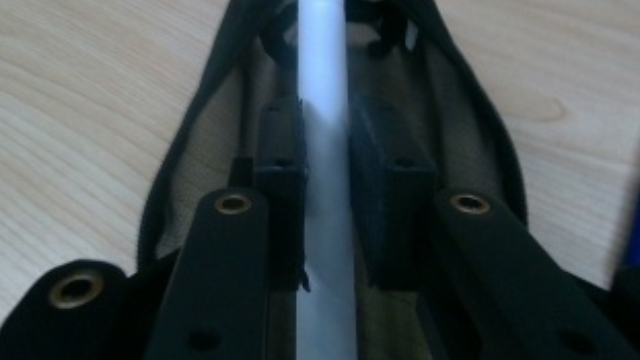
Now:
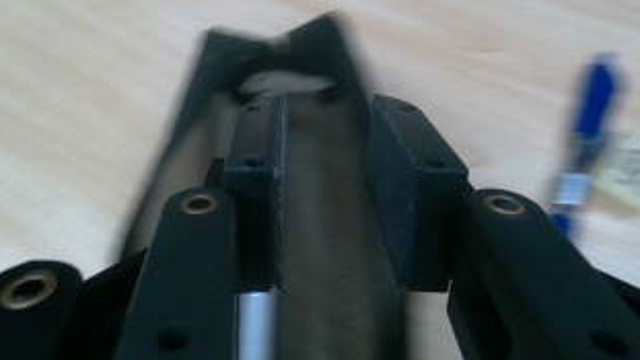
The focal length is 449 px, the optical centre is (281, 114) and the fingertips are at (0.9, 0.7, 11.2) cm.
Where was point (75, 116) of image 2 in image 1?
[95, 65]
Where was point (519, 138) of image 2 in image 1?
[601, 89]
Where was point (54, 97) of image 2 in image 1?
[72, 46]
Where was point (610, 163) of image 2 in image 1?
out of view
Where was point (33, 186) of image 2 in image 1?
[51, 139]
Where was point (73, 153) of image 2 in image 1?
[94, 104]
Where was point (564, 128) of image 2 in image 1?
out of view
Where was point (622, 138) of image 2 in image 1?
out of view
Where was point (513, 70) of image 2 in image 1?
[592, 14]
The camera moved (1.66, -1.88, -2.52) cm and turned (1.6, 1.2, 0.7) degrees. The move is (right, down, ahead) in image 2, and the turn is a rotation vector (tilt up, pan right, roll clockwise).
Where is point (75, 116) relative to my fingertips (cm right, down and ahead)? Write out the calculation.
Same point in image 1: (95, 65)
Lens distortion: small
With the camera's turn undone = (95, 65) rotated by (-1.6, -1.2, -0.7) degrees = (84, 80)
Disparity in y = 80 - 116 = -36 px
Pixels from centre = 80 - 114 = -34 px
Depth = (focal length * move down - pixels from centre * move ahead) / disparity = (449 * (-1.88) - (-34) * (-2.52)) / (-36) = (-844.12 - 85.68) / (-36) = -929.8 / (-36) = 25.8 cm
Right of the camera = (x - centre x) * depth / focal length = (75 - 281) * 25.8 / 449 = -11.8 cm
Down from the camera = (y - centre y) * depth / focal length = (116 - 114) * 25.8 / 449 = 0.1 cm
Offset = (right, down, depth) - fingertips = (-11.8, 0.1, 25.8) - (0.9, 0.7, 11.2) = (-12.7, -0.6, 14.6) cm
Between the fingers? no
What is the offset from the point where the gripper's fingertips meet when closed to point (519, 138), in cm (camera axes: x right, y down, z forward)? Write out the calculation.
Same point in image 1: (601, 89)
Lens distortion: small
With the camera's turn undone = (601, 89) rotated by (-1.6, -1.2, -0.7) degrees = (586, 98)
Disparity in x = 586 - 519 = 67 px
Pixels from centre = 586 - 281 = 305 px
Depth = (focal length * move right - pixels from centre * move ahead) / disparity = (449 * 1.66 - 305 * (-2.52)) / 67 = (745.34 - (-768.6)) / 67 = 1513.94 / 67 = 22.6 cm
Right of the camera = (x - centre x) * depth / focal length = (519 - 281) * 22.6 / 449 = 12.0 cm
Down from the camera = (y - centre y) * depth / focal length = (138 - 114) * 22.6 / 449 = 1.2 cm
Offset = (right, down, depth) - fingertips = (12.0, 1.2, 22.6) - (0.9, 0.7, 11.2) = (11.1, 0.5, 11.4) cm
Between the fingers? no
